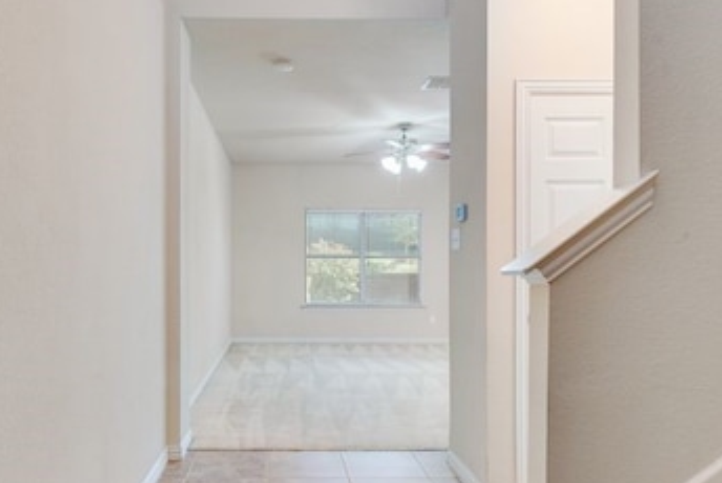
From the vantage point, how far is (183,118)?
3.33 meters

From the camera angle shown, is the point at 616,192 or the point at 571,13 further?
the point at 571,13

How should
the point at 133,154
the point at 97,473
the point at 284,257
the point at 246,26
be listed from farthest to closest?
the point at 284,257, the point at 246,26, the point at 133,154, the point at 97,473

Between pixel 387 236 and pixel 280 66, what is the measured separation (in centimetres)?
474

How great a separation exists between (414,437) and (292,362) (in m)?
3.14

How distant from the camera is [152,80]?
114 inches

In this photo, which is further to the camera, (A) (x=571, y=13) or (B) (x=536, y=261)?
(A) (x=571, y=13)

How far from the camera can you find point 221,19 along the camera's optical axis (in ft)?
11.1

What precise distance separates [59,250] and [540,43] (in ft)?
7.19

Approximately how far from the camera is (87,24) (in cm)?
192

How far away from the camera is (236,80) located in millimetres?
4601

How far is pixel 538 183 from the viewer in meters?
2.84

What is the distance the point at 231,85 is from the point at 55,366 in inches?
137

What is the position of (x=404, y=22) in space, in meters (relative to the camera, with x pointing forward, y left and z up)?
(3.53, -0.22, 1.21)

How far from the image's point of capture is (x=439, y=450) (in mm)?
3616

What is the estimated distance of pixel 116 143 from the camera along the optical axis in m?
2.25

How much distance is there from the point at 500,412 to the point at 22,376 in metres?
2.04

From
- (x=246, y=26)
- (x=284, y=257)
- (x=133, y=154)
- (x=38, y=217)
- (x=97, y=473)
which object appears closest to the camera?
(x=38, y=217)

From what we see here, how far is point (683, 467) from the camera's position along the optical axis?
1.68 m

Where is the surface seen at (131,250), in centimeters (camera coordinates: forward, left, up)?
(248, 97, -4)

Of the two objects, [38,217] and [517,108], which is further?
[517,108]

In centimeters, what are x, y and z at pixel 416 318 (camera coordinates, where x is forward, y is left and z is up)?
(864, -73, -108)

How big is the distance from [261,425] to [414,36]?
8.78 ft
